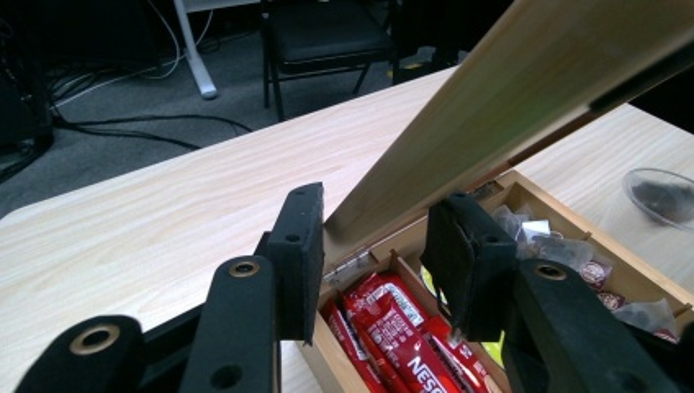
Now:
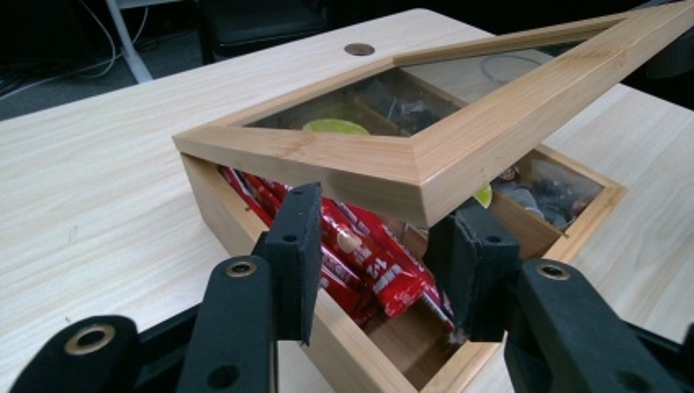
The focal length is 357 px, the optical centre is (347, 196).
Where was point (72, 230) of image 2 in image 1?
hidden
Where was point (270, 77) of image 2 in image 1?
[355, 141]
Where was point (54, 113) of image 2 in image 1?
[138, 178]
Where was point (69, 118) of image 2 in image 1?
[152, 185]
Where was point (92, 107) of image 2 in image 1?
[174, 171]
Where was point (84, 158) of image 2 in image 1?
[168, 240]
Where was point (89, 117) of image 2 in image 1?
[171, 184]
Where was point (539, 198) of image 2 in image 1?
out of view
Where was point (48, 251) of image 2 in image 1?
hidden
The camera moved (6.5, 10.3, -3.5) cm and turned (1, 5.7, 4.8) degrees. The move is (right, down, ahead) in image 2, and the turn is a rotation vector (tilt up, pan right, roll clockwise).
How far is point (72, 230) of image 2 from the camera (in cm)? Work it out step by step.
Match in image 1: hidden, so can't triangulate
Depth by eye ≈ 29.2 cm
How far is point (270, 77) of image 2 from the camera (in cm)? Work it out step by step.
Match in image 1: (355, 141)
Lens distortion: small
With the camera's turn undone = (355, 141) rotated by (-1, -5.7, -4.8) degrees = (315, 148)
Disparity in y = 148 − 77 = 71 px
Pixels from centre = 148 − 196 = -48 px
Depth = (focal length × move down − pixels from centre × move ahead) ÷ disparity = (357 × 10.3 − (-48) × (-3.5)) ÷ 71 = (3677.1 − 168) ÷ 71 = 3509.1 ÷ 71 = 49.4 cm
